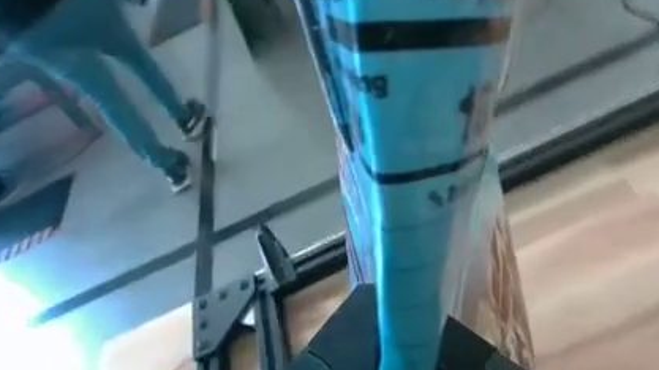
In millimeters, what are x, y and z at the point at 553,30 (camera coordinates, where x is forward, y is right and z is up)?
(1937, 843, 576)

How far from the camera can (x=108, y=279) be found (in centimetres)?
219.7

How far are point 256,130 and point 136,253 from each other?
78.6 centimetres

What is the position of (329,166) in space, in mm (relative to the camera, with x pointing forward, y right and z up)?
(2040, 1, 69)

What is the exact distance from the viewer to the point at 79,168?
3096mm

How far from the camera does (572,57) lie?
5.905 feet

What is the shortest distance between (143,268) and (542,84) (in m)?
1.711

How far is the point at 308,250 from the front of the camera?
1.435 feet

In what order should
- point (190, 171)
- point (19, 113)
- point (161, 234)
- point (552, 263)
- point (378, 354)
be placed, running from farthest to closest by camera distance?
point (19, 113)
point (190, 171)
point (161, 234)
point (552, 263)
point (378, 354)

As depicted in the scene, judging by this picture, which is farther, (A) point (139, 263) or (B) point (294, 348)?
(A) point (139, 263)

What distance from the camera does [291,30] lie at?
3065 millimetres

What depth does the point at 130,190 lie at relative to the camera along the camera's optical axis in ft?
8.637

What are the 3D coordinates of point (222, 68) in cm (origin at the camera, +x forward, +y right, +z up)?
(311.4, -64.0, 68.8)

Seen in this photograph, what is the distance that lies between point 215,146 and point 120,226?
0.590m

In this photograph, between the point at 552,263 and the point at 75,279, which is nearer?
the point at 552,263

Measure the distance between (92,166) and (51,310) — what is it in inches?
41.71

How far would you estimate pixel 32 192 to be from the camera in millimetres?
3164

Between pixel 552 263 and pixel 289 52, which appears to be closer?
pixel 552 263

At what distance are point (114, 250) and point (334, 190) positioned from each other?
1.102 m

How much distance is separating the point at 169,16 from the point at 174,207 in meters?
1.859

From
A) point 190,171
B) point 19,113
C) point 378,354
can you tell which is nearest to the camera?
point 378,354

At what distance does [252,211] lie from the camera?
2070mm

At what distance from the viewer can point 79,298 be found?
219.5 centimetres
